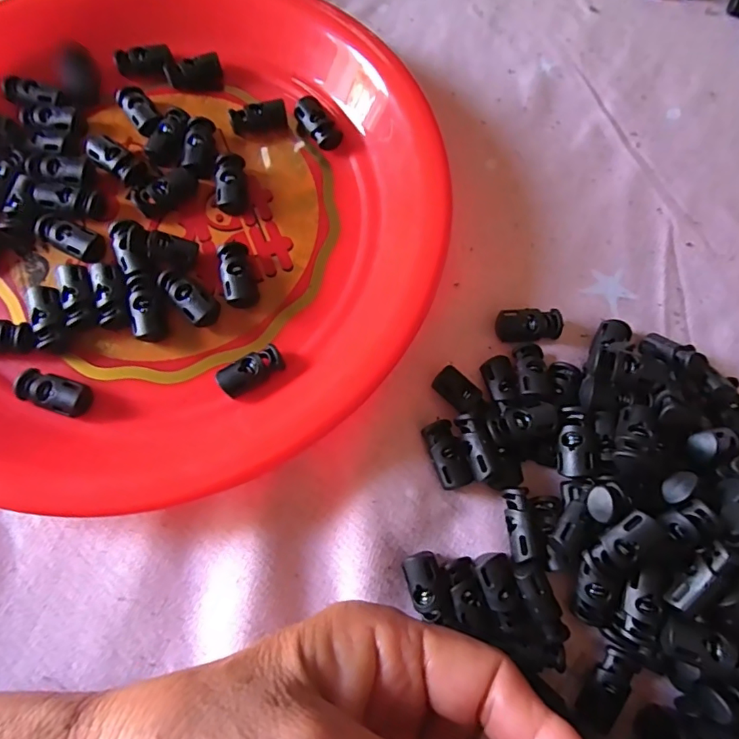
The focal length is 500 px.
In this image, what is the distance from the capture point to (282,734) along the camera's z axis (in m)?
0.119

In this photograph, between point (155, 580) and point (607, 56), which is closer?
point (155, 580)

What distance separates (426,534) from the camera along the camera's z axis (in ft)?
0.646

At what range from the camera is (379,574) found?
190 millimetres

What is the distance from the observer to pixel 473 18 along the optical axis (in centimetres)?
28.7

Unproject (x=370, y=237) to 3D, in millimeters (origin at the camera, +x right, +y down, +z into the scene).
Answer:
(1, -62, 232)

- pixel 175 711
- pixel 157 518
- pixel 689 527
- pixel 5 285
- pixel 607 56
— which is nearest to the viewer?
pixel 175 711

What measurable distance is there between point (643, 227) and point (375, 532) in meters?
0.197

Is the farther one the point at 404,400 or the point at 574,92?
the point at 574,92

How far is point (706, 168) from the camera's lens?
0.256 meters

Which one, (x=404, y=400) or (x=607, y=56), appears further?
(x=607, y=56)

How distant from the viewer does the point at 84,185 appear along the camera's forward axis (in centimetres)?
22.9

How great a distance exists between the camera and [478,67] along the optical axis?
274mm

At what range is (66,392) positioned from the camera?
201 millimetres

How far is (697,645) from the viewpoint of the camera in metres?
0.162

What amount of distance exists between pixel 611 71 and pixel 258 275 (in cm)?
23.0

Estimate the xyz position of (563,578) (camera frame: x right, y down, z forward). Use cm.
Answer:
(7.6, 8.2, 19.3)

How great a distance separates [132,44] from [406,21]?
0.484ft

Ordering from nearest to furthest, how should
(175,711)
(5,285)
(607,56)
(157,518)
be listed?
(175,711) < (157,518) < (5,285) < (607,56)

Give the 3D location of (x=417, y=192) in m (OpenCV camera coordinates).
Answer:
(0.021, -0.078, 0.219)

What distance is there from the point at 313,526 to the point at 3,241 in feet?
0.607

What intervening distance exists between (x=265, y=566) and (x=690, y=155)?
28.8 centimetres

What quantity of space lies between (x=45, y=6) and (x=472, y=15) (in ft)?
0.741
